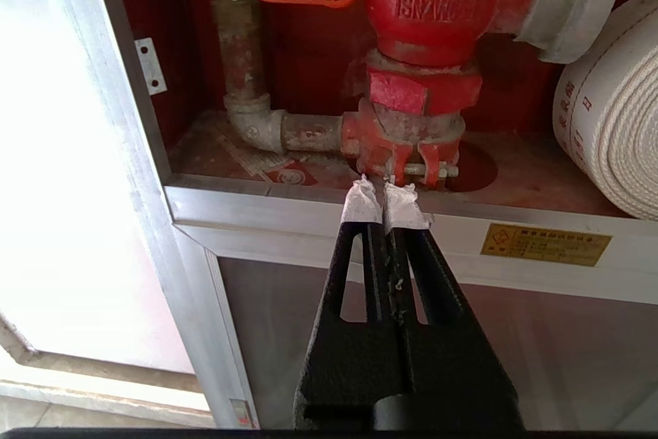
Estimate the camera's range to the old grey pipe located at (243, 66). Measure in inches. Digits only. 13.6
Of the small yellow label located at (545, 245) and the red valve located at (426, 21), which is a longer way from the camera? small yellow label
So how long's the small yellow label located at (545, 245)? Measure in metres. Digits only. 0.091
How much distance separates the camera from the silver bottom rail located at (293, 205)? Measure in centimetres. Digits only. 33.4
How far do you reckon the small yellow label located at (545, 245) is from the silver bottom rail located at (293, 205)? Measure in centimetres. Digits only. 20.3
